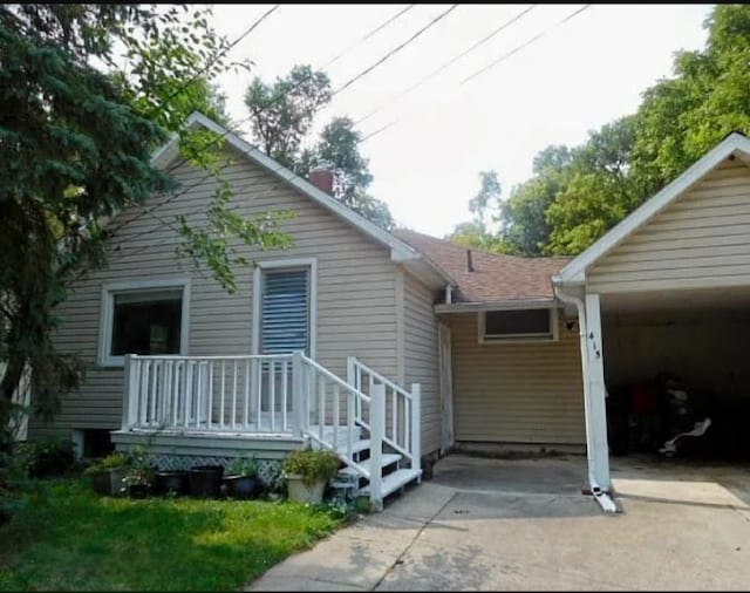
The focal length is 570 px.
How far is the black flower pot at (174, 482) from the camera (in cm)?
651.2
